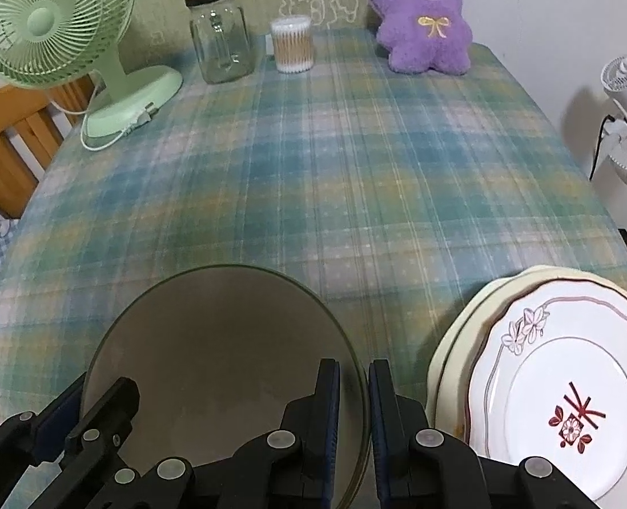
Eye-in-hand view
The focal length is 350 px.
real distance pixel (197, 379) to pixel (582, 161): 101.2 cm
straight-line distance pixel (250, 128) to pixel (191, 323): 28.1 cm
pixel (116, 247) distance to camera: 30.1 cm
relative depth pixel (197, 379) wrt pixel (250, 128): -22.4 cm
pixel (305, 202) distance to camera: 30.5 cm
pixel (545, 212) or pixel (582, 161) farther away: Pixel (582, 161)
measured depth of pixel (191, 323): 15.7 cm
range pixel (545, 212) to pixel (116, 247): 40.8 cm
